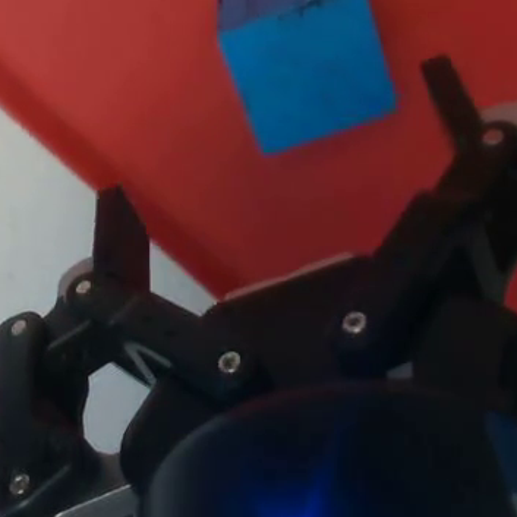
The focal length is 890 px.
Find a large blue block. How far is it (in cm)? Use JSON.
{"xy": [306, 46], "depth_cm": 29.7}
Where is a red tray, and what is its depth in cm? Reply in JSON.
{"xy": [44, 27], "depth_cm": 35.3}
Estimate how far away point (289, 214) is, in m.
0.395
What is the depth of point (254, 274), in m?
0.416
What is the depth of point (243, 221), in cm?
40.0
